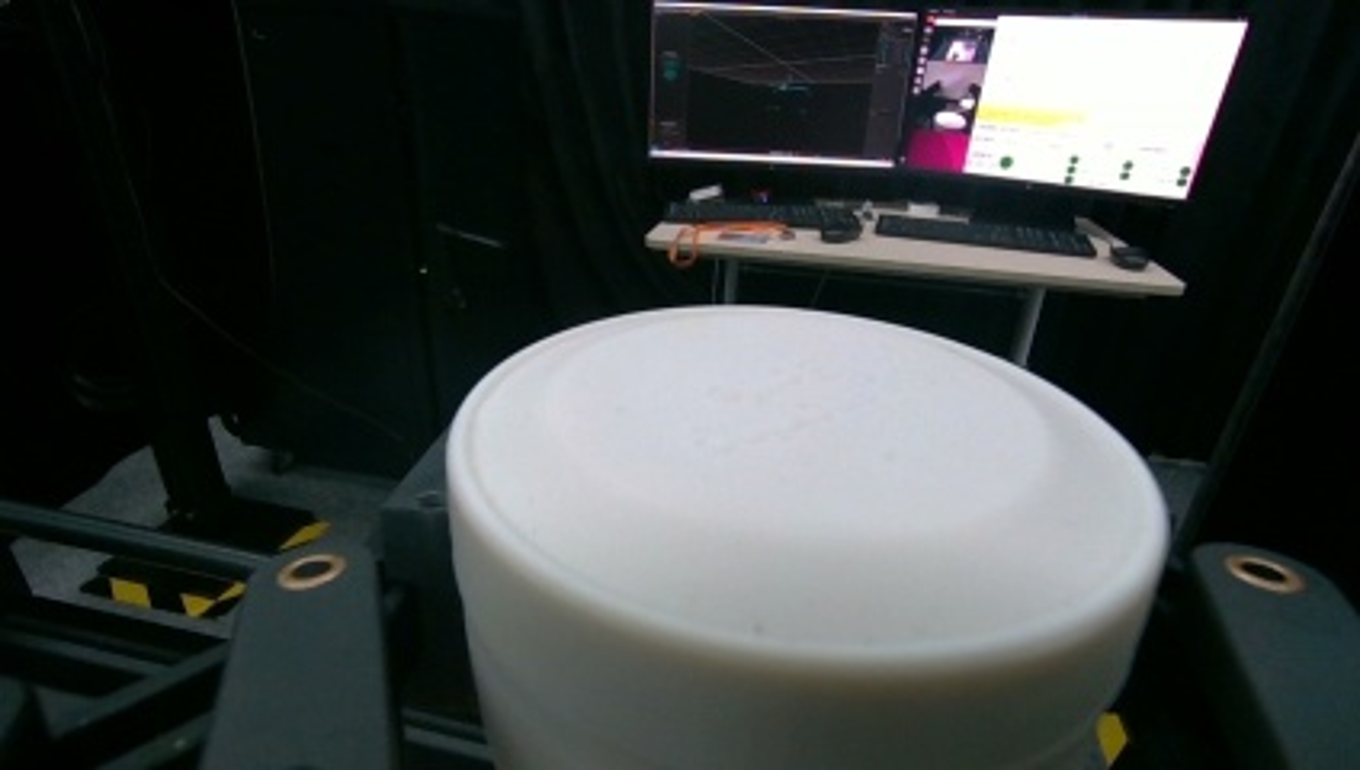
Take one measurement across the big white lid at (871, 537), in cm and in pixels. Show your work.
Real span ≈ 6.9 cm
Edge pixels: (453, 537), (1165, 537)
Apparent span = 1165 − 453 = 712 px
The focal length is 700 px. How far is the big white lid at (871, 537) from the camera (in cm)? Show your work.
Distance = focal length × real span / apparent span = 700 × 6.9 / 712 = 6.8 cm
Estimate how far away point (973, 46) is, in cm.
148.0
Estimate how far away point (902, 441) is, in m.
0.08
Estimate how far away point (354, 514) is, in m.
1.71
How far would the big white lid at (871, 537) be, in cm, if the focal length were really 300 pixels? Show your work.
Distance = focal length × real span / apparent span = 300 × 6.9 / 712 = 2.9 cm
